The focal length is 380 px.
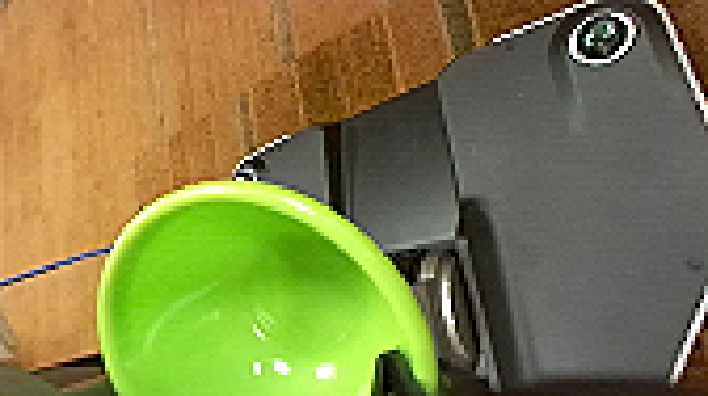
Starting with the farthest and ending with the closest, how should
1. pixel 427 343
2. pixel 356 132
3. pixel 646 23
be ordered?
pixel 356 132 > pixel 646 23 > pixel 427 343

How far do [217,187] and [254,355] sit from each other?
0.272 feet

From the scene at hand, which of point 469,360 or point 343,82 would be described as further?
point 343,82

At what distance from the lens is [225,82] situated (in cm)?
111.3

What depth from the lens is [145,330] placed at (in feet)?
0.515

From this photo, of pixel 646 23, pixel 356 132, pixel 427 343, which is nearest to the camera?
pixel 427 343

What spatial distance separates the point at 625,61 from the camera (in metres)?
0.378

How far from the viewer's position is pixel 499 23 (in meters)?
0.706

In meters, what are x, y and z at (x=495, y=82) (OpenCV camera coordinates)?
(0.168, -0.137, 0.449)

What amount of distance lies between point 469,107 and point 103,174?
1252 millimetres

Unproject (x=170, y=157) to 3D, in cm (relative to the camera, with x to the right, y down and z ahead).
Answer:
(-49.5, -10.9, 103.4)

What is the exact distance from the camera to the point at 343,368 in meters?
0.158

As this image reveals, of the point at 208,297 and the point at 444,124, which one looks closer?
the point at 208,297

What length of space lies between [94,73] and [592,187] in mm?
1624

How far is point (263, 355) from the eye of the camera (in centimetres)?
16.9

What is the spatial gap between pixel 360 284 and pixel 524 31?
41.7cm

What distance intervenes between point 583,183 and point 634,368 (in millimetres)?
180

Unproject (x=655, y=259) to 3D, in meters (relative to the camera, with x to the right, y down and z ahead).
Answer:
(0.284, 0.058, 0.358)

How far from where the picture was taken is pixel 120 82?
4.271 ft

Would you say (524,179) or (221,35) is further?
(221,35)

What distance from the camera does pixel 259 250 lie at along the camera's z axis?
0.537 ft

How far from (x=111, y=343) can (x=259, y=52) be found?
102.8cm

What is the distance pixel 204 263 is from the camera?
164 millimetres
